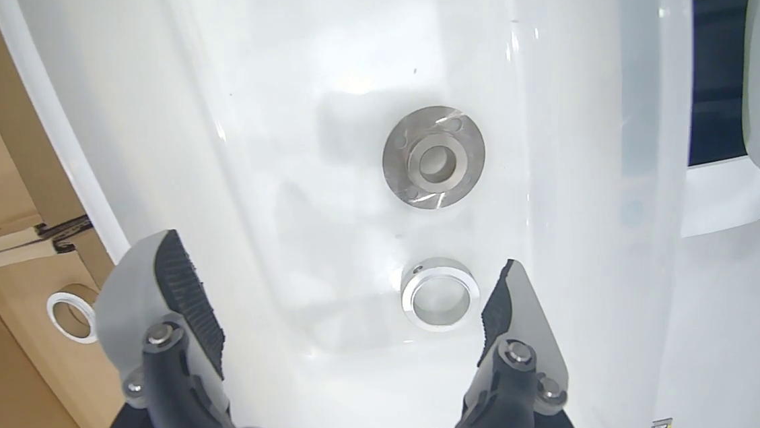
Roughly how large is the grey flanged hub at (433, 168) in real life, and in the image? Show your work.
Actual size ~ 5.5 cm
Edges: (433, 106), (433, 208)
Apparent size = 208 - 106 = 102 px
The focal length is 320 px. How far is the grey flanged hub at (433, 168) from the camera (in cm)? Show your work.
Distance from the camera = focal length * actual size / apparent size = 320 * 5.5 / 102 = 17.3 cm
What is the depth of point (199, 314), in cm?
9.6
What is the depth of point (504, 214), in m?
0.192
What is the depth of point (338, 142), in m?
0.188
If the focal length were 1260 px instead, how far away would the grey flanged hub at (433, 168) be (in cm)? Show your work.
Distance from the camera = focal length * actual size / apparent size = 1260 * 5.5 / 102 = 67.9 cm
